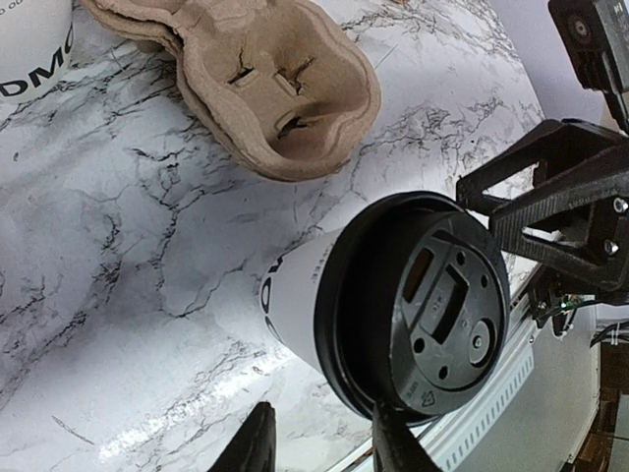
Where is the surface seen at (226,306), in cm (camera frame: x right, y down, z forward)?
(-5.5, 3.7, 18.6)

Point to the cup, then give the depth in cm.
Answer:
(393, 306), 9.6 cm

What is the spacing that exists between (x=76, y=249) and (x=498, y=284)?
207 millimetres

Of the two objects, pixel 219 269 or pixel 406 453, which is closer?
pixel 406 453

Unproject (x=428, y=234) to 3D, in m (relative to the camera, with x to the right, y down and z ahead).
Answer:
(0.035, -0.003, 0.104)

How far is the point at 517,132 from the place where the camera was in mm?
381

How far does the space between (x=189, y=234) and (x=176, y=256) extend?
0.57 inches

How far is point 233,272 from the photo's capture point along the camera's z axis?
190 mm

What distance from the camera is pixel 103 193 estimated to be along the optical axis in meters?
0.16

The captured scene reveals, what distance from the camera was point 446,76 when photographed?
0.31 metres

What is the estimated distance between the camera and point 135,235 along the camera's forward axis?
0.16 m

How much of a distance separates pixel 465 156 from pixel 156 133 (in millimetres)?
280

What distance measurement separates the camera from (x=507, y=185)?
34.6 cm

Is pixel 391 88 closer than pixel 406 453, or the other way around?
pixel 406 453

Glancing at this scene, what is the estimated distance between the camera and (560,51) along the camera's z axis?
406mm

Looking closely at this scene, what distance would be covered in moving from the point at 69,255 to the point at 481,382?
0.681 feet

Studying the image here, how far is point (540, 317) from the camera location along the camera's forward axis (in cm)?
36.0

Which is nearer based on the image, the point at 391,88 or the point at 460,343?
the point at 460,343
